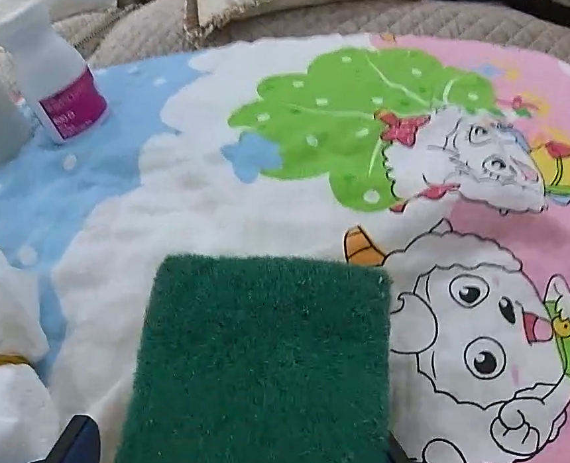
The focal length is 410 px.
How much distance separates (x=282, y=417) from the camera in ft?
0.29

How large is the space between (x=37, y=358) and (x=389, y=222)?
14.0 cm

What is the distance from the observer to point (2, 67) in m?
0.93

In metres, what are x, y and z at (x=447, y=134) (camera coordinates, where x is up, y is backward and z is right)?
(0.051, -0.191, 0.081)

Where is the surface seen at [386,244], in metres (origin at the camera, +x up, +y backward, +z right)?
(-0.004, -0.143, 0.036)

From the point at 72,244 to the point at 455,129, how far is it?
193mm

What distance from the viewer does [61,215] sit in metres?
0.18

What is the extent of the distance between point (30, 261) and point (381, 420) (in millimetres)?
165

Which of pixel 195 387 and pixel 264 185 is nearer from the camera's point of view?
pixel 195 387

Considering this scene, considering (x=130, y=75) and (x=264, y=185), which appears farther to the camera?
(x=130, y=75)

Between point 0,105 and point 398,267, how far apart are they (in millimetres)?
292

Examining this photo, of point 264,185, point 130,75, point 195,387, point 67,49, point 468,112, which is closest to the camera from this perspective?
point 195,387

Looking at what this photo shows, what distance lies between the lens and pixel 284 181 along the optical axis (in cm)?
17.6

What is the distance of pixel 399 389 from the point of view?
11.1 centimetres

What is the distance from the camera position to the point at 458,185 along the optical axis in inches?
6.39

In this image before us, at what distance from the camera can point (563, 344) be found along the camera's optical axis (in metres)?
0.11

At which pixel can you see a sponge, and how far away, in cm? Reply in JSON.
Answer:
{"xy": [248, 444], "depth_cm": 8.3}

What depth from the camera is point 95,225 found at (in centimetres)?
17.4
